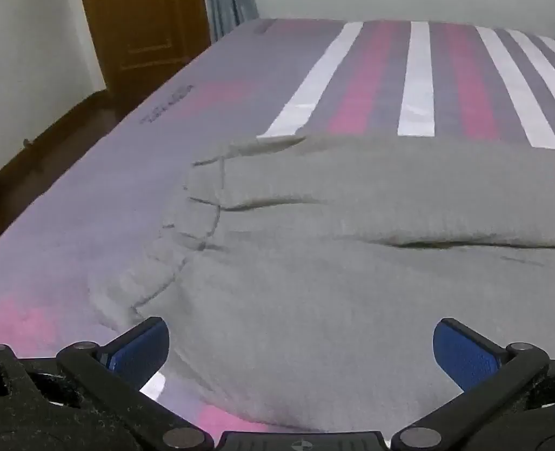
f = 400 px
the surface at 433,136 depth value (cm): 54.1
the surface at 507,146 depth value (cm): 48.4
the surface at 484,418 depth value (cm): 6.2
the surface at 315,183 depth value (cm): 46.1
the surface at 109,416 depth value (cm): 6.8
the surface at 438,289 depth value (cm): 33.4
